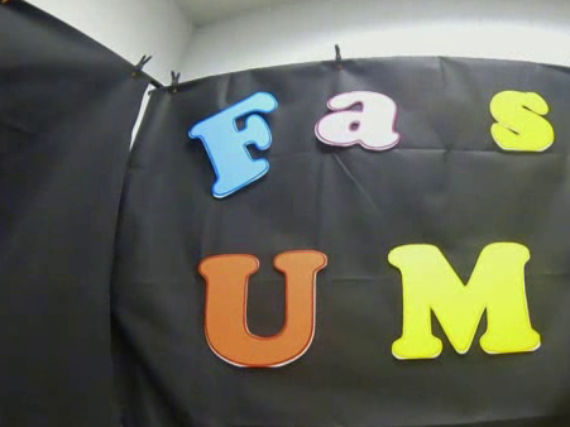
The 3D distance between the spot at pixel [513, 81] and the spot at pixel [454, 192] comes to 21 inches.
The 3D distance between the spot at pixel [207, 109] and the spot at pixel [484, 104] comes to 32 inches.
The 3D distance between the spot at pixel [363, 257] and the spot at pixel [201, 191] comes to 19 inches.
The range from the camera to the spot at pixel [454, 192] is 37 inches.
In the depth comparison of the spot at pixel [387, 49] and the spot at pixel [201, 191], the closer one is the spot at pixel [201, 191].
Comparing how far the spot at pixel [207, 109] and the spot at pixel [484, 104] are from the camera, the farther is the spot at pixel [207, 109].
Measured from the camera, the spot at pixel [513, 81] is 42 inches away.
